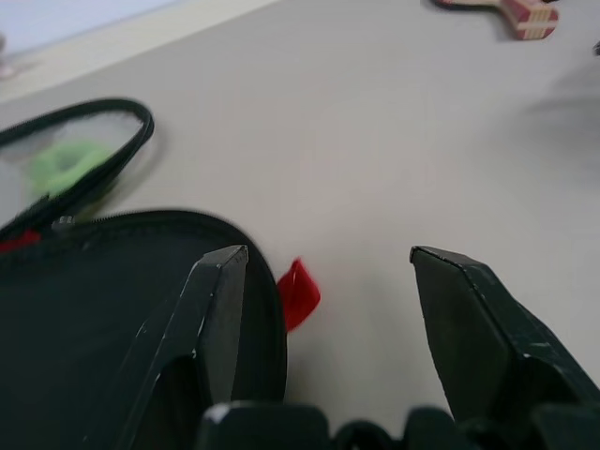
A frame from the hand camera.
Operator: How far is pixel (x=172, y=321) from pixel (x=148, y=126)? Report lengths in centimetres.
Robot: 21.6 centimetres
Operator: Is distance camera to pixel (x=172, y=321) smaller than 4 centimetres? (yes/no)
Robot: no
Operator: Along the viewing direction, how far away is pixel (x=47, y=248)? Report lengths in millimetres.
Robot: 188 millimetres
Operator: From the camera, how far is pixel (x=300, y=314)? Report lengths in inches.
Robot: 5.1 inches
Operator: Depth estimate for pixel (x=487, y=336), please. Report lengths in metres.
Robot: 0.066 metres
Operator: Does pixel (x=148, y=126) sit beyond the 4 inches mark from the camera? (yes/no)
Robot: yes
